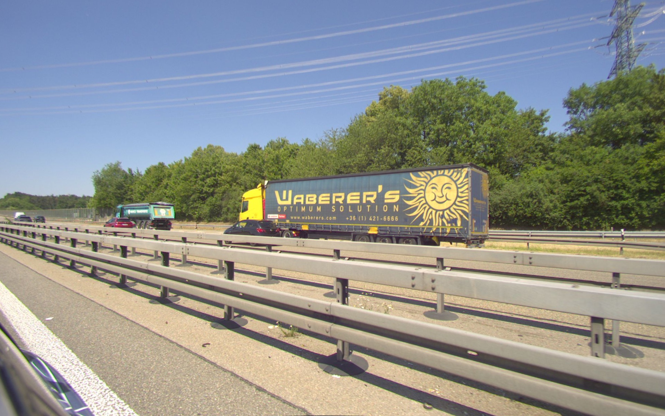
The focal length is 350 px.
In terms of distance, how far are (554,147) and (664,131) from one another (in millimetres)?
10426

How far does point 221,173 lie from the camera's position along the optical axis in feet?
197

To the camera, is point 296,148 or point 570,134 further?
point 296,148

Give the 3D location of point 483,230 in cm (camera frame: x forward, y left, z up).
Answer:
(1433, -647, -95)

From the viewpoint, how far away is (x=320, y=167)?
48036 mm

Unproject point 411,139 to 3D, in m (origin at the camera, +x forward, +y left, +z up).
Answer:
(39.83, -9.68, 7.48)

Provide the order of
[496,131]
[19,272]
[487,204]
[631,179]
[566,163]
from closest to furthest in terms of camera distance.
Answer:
[19,272] < [487,204] < [631,179] < [566,163] < [496,131]

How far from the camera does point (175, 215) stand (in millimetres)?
37003

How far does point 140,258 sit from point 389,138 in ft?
105

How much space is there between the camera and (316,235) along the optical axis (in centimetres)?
2052

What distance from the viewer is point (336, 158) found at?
145 feet

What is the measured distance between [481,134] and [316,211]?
83.6 ft

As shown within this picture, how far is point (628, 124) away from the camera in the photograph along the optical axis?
3433 centimetres

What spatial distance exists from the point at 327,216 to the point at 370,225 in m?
2.95

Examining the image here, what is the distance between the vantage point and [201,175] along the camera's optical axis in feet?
201

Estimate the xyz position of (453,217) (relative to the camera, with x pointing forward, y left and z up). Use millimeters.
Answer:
(15008, -5501, -445)

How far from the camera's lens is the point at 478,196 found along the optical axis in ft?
47.3

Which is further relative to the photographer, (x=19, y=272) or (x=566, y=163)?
(x=566, y=163)

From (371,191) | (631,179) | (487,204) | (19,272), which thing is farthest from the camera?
(631,179)

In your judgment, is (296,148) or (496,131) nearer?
(496,131)

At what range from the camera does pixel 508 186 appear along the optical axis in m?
13.7

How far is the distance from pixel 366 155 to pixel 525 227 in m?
26.3

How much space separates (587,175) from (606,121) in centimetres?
590
